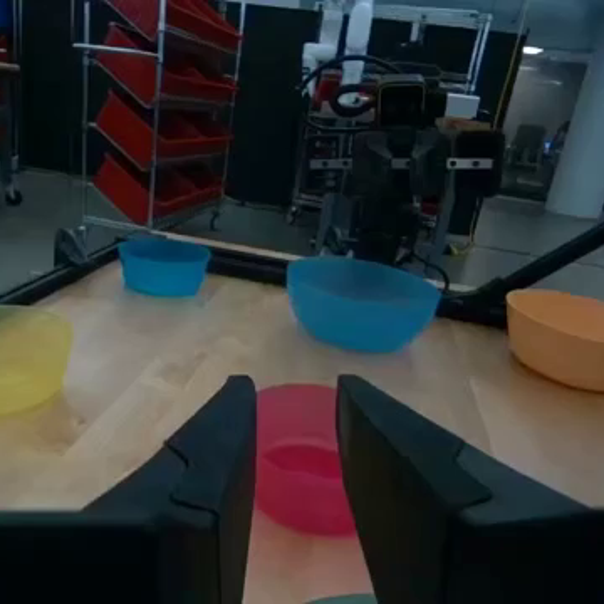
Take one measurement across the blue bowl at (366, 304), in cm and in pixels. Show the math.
True span ~ 15.4 cm
Edge pixels: (287, 291), (431, 320)
Span in pixels = sqrt((431 - 287)**2 + (320 - 291)**2) = 147 px
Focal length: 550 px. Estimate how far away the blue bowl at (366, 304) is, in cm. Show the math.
Depth = focal length * true span / span in pixels = 550 * 15.4 / 147 = 57.6 cm
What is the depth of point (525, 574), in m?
0.047
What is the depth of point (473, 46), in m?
4.054
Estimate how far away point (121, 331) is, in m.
0.574
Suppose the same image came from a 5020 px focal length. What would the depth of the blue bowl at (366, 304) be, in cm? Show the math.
Depth = focal length * true span / span in pixels = 5020 * 15.4 / 147 = 525.9 cm
